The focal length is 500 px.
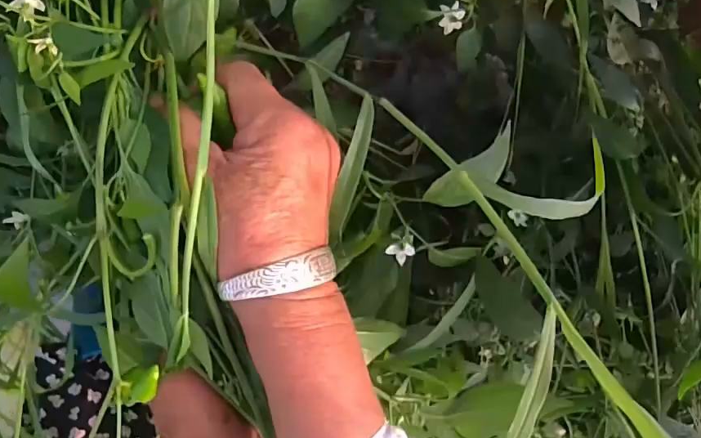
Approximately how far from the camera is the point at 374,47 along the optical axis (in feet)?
1.510

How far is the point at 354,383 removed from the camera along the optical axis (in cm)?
21.0

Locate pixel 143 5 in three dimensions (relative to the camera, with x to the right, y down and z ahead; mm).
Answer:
(-96, -113, 224)

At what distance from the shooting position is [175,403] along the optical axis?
0.247m

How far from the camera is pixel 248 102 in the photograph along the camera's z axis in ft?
0.716

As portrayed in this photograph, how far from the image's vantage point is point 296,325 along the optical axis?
20.1 cm

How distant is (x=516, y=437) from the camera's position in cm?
15.3

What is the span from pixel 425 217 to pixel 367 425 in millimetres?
245

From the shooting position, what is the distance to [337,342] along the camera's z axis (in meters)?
0.212

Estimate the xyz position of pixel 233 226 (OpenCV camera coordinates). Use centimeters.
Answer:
(-4.8, 0.3, 20.3)

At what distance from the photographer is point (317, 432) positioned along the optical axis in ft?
0.658

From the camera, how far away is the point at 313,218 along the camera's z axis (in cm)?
22.4

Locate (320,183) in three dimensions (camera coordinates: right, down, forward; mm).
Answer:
(-13, -16, 227)
